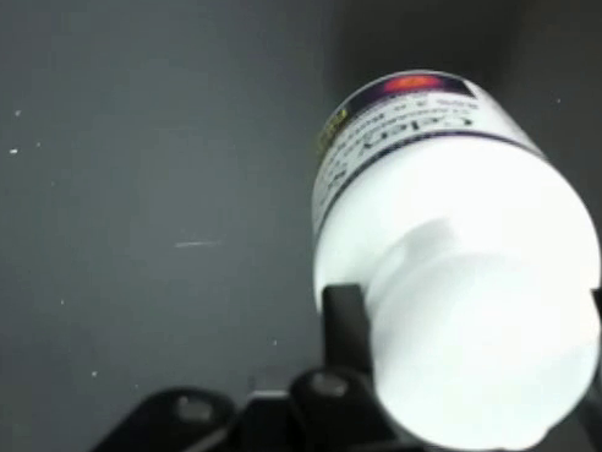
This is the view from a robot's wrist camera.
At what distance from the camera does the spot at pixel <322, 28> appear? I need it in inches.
10.9 in
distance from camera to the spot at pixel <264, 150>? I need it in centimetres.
29.2 cm
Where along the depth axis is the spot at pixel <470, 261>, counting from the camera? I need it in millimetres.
156 mm
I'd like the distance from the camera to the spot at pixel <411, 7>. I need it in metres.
0.275 m
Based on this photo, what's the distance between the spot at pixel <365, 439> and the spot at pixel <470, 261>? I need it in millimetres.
57 mm
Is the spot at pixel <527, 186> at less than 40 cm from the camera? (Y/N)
Y
